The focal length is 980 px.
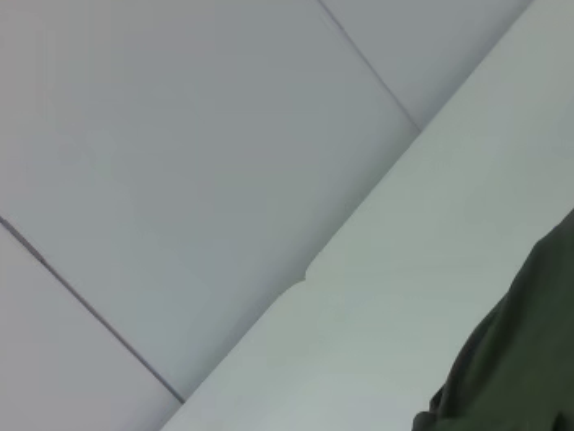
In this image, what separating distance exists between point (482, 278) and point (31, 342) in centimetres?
40.4

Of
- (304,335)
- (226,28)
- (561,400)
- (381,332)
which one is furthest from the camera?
(226,28)

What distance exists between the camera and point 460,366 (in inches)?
22.84

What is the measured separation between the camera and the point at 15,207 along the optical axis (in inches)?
33.85

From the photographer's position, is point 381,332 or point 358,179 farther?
point 358,179

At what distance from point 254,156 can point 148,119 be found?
0.363ft

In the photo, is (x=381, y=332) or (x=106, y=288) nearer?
(x=381, y=332)

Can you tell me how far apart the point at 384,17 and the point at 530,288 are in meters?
0.510

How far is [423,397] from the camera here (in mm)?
609

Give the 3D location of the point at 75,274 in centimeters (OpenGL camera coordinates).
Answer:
(-18.7, -5.2, -88.0)

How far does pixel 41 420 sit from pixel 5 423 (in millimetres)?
30

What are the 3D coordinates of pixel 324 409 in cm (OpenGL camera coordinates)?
(2.7, -13.8, -69.5)

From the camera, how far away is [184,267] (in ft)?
3.041

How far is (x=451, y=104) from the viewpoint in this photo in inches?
40.81

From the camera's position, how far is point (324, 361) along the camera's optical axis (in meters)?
0.758

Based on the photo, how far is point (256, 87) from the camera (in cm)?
97.1

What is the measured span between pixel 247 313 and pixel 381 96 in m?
0.272

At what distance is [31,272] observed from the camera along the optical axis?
33.96 inches

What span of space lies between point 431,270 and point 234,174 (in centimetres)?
27.4

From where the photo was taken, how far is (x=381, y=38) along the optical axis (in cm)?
104.1

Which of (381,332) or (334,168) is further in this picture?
(334,168)

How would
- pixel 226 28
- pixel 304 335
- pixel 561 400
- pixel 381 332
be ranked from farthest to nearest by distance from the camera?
pixel 226 28, pixel 304 335, pixel 381 332, pixel 561 400

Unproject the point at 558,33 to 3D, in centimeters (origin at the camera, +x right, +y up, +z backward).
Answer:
(26.6, 17.8, -97.1)
